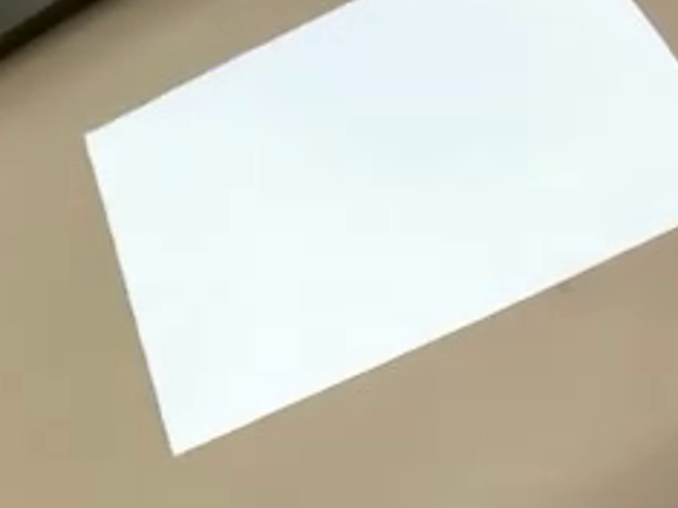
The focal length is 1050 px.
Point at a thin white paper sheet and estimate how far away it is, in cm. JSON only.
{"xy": [486, 128], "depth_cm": 49.1}
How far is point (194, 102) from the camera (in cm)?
56.8
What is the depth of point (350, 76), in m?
0.536
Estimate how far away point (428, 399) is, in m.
0.443
